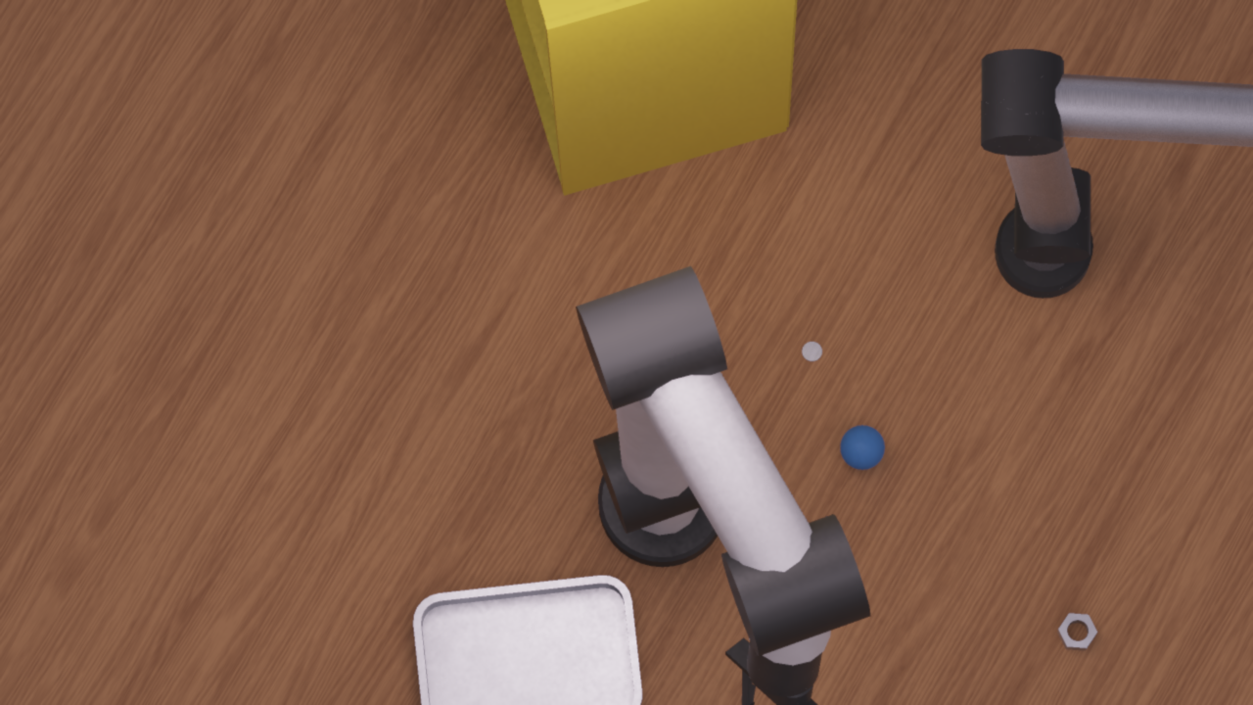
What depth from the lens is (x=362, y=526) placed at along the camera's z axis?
195.88 inches

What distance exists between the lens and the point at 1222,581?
4.953m

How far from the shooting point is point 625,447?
4638 millimetres

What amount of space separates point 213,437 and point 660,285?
0.817 metres

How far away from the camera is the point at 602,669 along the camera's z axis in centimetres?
493.9

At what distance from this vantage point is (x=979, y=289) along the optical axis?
5019 millimetres

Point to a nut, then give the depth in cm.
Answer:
[1071, 642], 492.4 cm

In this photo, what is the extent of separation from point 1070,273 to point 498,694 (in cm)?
68.1

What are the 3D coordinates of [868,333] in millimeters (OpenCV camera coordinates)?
(234, -18, 5010)

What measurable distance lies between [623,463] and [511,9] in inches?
22.32

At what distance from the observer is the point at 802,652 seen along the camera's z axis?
4.442 metres

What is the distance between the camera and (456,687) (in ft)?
16.197

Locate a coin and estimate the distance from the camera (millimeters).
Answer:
(812, 352), 5005 millimeters

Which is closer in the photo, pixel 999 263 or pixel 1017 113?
pixel 1017 113

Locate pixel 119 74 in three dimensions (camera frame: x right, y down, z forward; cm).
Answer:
(-49.6, -27.2, 507.7)

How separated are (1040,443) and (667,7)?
0.702 meters

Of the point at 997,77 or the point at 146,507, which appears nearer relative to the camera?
the point at 997,77

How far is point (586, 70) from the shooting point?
4644mm
